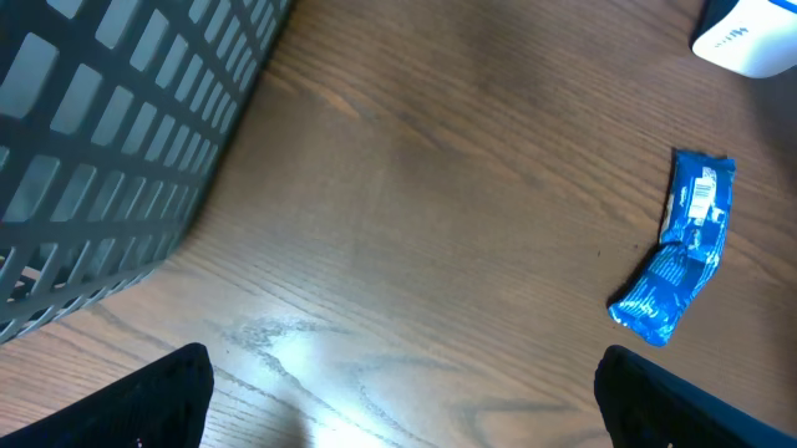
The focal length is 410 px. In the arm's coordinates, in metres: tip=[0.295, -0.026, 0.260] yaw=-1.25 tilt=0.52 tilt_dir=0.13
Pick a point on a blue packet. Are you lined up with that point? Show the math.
Blue packet: at (681, 266)
Going straight down, the gripper lands at: (366, 276)
Error right in the picture: about 0.286 m
Error up in the picture: about 0.011 m
Picture right, in the arm's axes = (cos(yaw), sin(yaw)) = (cos(-1.25), sin(-1.25)) = (0.315, -0.949)
Picture up, in the arm's axes = (-sin(yaw), cos(yaw)) = (0.949, 0.315)
Move = error right * picture right + error up * picture up = 0.286 * (0.315, -0.949) + 0.011 * (0.949, 0.315) = (0.101, -0.268) m
New position = tip + move = (0.295, -0.026) + (0.101, -0.268) = (0.396, -0.294) m
Length of the move = sqrt(0.101^2 + (-0.268)^2) = 0.286 m
Lined up (within 0.02 m)? 0.286 >= 0.02, so no
